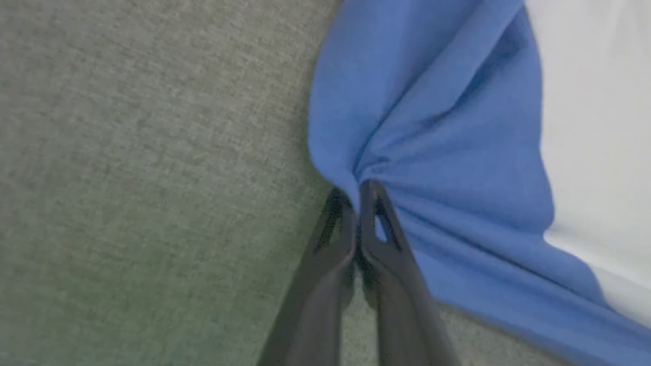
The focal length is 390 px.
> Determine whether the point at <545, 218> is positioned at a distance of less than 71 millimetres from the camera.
No.
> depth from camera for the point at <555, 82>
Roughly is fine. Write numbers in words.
One hundred sixty-eight millimetres.
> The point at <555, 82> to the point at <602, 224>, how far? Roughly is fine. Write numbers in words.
Seventy-one millimetres.
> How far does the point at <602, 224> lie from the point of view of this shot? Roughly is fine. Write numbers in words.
One hundred seventy-five millimetres.
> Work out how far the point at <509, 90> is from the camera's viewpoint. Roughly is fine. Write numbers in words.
One hundred forty-seven millimetres.
